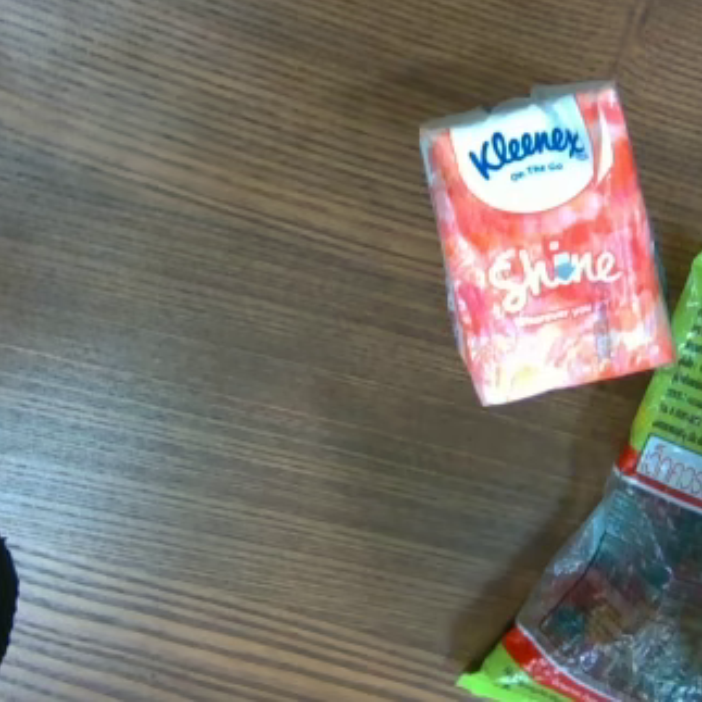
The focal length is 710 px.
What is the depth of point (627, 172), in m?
0.17
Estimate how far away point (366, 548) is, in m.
0.23
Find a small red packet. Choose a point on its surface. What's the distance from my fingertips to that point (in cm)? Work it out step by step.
Where the fingertips would meet: at (362, 562), depth ~ 9.5 cm
Small red packet: at (557, 309), depth ~ 18.0 cm
Forward = object depth - fingertip depth = 18.0 - 9.5 = 8.5 cm
Right of the fingertips ~ 4.9 cm
Down from the fingertips ~ -3.5 cm
Distance = sqrt(forward**2 + right**2 + down**2) = sqrt(8.5**2 + 4.9**2 + (-3.5)**2) = 10.4 cm
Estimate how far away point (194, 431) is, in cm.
22.0
